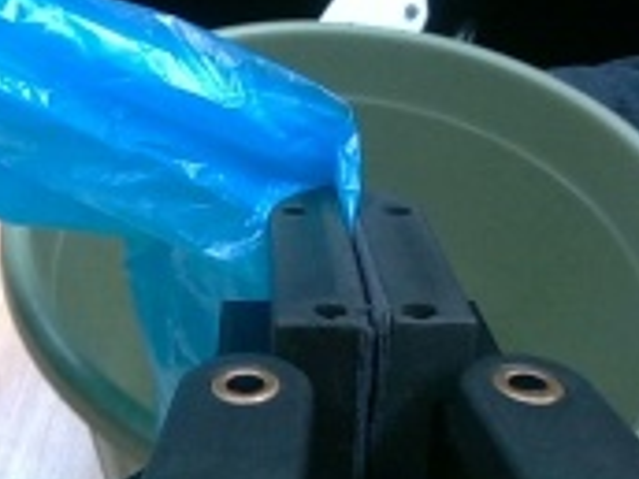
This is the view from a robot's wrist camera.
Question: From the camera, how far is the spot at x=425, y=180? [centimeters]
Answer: Approximately 35.5 cm.

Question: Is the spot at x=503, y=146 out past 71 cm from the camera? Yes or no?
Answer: No.

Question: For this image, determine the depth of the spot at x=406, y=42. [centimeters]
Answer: Approximately 33.2 cm.

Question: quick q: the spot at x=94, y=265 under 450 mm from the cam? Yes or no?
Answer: Yes.

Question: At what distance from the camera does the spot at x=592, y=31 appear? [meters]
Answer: Approximately 1.264 m.

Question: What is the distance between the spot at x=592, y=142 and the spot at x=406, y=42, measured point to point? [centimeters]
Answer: Approximately 8.3 cm.

